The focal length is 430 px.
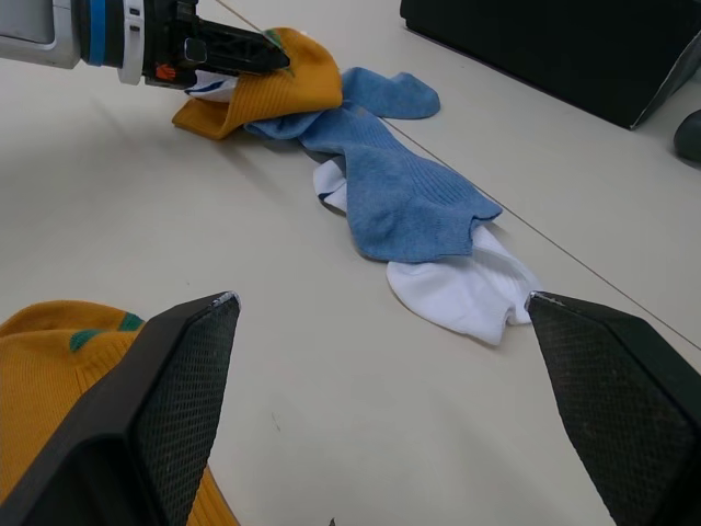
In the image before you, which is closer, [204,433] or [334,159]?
[204,433]

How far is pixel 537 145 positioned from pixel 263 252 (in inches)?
10.65

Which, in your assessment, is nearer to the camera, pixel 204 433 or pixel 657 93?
pixel 204 433

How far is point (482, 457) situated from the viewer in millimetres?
193

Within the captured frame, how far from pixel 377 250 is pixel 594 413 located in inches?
7.67

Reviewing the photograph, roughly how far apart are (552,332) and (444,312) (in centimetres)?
14.9

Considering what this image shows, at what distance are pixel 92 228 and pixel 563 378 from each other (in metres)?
0.28

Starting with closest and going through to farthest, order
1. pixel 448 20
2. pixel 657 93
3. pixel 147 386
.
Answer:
pixel 147 386 → pixel 657 93 → pixel 448 20

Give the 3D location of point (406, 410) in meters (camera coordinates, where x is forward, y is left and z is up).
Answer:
(0.206, -0.027, -0.072)

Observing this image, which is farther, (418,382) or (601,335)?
(418,382)

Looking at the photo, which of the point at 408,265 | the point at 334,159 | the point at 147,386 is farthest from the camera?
the point at 334,159

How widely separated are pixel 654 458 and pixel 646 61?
435 mm

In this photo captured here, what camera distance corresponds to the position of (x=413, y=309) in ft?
0.80

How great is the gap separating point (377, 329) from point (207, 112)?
244 millimetres

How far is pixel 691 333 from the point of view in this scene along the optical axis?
0.25 meters

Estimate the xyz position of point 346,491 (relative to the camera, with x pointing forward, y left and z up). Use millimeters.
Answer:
(179, 2, -96)

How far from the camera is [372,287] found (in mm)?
256

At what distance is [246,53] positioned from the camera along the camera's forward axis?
0.30 m

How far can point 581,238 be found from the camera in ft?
0.99

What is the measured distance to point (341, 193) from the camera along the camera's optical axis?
29.6cm

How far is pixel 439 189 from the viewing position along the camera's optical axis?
289 mm

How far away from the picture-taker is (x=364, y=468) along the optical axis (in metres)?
0.19

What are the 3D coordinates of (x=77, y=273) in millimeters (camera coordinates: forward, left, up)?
(240, 154, -7)
